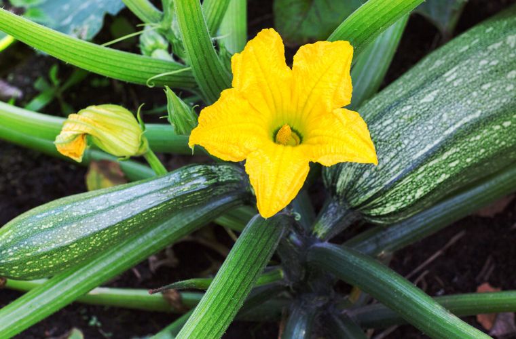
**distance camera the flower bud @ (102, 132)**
About 751 mm

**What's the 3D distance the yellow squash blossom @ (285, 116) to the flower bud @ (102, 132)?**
About 145 mm

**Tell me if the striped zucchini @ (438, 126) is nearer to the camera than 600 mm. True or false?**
False

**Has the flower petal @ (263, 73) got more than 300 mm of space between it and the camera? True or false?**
True

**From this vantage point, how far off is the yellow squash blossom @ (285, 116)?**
About 726 mm

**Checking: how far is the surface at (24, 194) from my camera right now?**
About 1074 mm

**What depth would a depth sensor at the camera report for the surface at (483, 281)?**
About 994 mm

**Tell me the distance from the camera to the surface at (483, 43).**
About 891 mm

